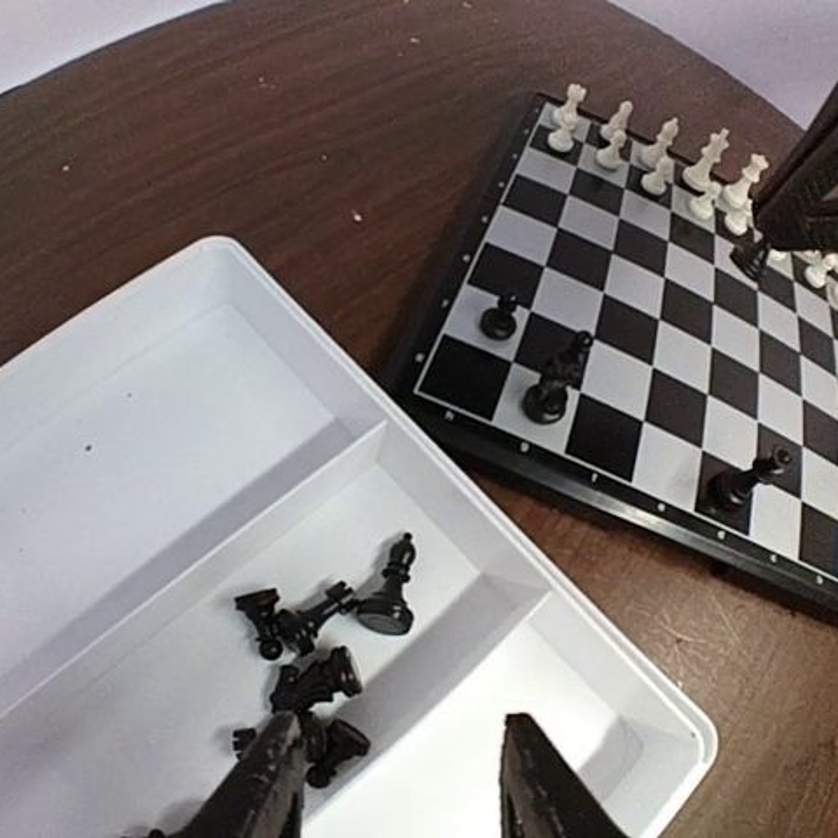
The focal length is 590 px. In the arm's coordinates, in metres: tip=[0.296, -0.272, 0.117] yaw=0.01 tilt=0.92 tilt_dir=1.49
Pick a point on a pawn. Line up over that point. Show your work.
Pawn: pixel (384, 611)
Where the gripper would land: (366, 734)
Offset right in the picture ≈ 0.004 m
Offset up in the picture ≈ 0.041 m
Picture right, in the arm's axes = (cos(yaw), sin(yaw)) = (cos(0.01), sin(0.01)) = (1.000, 0.010)
Picture up, in the arm's axes = (-sin(yaw), cos(yaw)) = (-0.010, 1.000)
Move = offset right · picture right + offset up · picture up = 0.004 · (1.000, 0.010) + 0.041 · (-0.010, 1.000) = (0.004, 0.041) m
Target = tip + move = (0.296, -0.272) + (0.004, 0.041) = (0.300, -0.231) m
Length of the move = √(0.004² + 0.041²) = 0.041 m
Lined up before the move (within 0.02 m)? 0.041 ≥ 0.02, so no
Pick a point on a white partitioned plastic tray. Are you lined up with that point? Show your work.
White partitioned plastic tray: pixel (131, 480)
Where the gripper would land: (366, 734)
Offset right in the picture ≈ -0.093 m
Offset up in the picture ≈ 0.086 m
Picture right, in the arm's axes = (cos(yaw), sin(yaw)) = (cos(0.01), sin(0.01)) = (1.000, 0.010)
Picture up, in the arm's axes = (-sin(yaw), cos(yaw)) = (-0.010, 1.000)
Move = offset right · picture right + offset up · picture up = -0.093 · (1.000, 0.010) + 0.086 · (-0.010, 1.000) = (-0.094, 0.085) m
Target = tip + move = (0.296, -0.272) + (-0.094, 0.085) = (0.202, -0.187) m
Length of the move = √((-0.094)² + 0.085²) = 0.127 m
Lined up (within 0.02 m)? 0.127 ≥ 0.02, so no
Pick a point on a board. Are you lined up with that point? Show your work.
Board: pixel (718, 367)
Where the gripper would land: (366, 734)
Offset right in the picture ≈ 0.168 m
Offset up in the picture ≈ 0.159 m
Picture right, in the arm's axes = (cos(yaw), sin(yaw)) = (cos(0.01), sin(0.01)) = (1.000, 0.010)
Picture up, in the arm's axes = (-sin(yaw), cos(yaw)) = (-0.010, 1.000)
Move = offset right · picture right + offset up · picture up = 0.168 · (1.000, 0.010) + 0.159 · (-0.010, 1.000) = (0.166, 0.161) m
Target = tip + move = (0.296, -0.272) + (0.166, 0.161) = (0.462, -0.111) m
Length of the move = √(0.166² + 0.161²) = 0.231 m
Lined up (within 0.02 m)? 0.231 ≥ 0.02, so no
